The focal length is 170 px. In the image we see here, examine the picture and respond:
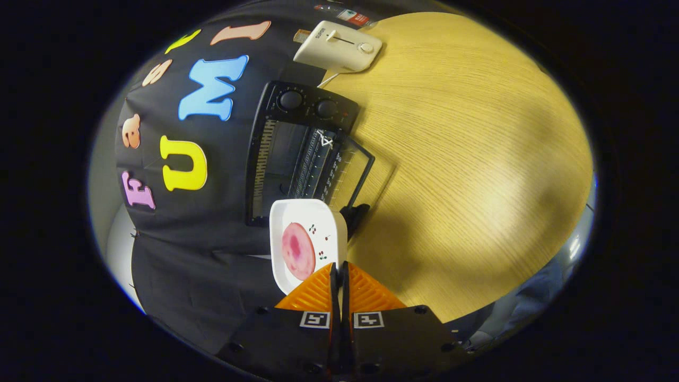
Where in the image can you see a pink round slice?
[297, 250]

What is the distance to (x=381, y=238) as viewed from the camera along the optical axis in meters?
0.25

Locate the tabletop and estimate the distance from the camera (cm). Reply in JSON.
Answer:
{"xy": [467, 175], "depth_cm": 14.6}

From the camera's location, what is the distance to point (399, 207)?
0.23 meters

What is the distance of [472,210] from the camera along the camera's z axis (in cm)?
14.0

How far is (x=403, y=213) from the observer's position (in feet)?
0.72

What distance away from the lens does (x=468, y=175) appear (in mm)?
144

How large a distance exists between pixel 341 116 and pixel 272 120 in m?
0.12

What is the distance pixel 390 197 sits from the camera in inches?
9.52

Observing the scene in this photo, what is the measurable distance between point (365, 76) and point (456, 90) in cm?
22.9

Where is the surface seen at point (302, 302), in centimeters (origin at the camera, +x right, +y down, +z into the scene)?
(-2.5, 7.0, 8.3)

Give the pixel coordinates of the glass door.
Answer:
[347,170]

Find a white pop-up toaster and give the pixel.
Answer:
[339, 46]

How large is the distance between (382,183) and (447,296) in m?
0.20

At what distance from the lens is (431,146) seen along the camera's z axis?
18.4 centimetres

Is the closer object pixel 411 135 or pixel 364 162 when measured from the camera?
pixel 411 135

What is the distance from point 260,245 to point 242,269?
0.24 m

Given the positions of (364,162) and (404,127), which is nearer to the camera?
(404,127)

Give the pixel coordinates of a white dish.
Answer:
[310,212]

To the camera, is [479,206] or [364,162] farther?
[364,162]

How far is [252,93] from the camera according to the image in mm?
516

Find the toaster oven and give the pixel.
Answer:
(302, 154)

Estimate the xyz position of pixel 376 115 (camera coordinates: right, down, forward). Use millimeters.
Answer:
(57, -163, 265)
